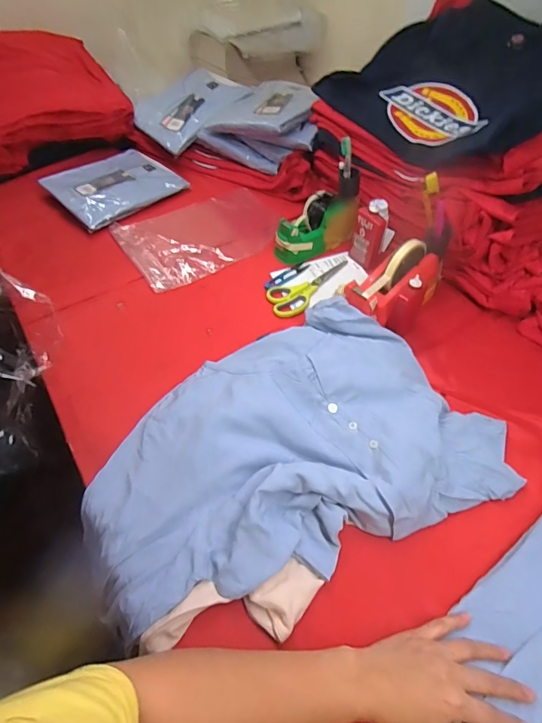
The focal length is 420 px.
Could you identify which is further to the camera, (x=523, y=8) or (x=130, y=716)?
(x=523, y=8)

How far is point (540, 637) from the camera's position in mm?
414

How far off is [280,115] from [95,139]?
46.7 cm

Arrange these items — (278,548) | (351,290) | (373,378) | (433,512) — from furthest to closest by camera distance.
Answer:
(351,290) → (373,378) → (433,512) → (278,548)

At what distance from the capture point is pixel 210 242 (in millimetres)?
855

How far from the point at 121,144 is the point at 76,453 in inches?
33.32

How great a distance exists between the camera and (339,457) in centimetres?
52.3

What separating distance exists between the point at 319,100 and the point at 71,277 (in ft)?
2.05

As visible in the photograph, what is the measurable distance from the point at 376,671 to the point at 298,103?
100.1cm

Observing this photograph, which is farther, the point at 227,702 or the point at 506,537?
the point at 506,537

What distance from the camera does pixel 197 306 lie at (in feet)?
2.44

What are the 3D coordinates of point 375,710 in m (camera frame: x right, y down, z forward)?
(0.090, 0.300, 0.365)

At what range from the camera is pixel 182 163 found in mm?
1020

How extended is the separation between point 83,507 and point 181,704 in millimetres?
275

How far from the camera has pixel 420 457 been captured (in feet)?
1.65

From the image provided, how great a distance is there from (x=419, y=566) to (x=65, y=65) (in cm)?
138.6

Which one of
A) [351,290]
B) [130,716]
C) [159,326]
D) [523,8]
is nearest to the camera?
[130,716]

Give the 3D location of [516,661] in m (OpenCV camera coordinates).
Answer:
(0.236, 0.289, 0.409)

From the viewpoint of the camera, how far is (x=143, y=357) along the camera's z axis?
0.67m

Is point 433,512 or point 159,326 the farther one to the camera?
point 159,326

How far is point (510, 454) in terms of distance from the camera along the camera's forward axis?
1.847 feet

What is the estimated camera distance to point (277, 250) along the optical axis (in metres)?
0.82

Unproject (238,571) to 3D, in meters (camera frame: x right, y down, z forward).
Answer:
(-0.034, 0.220, 0.446)
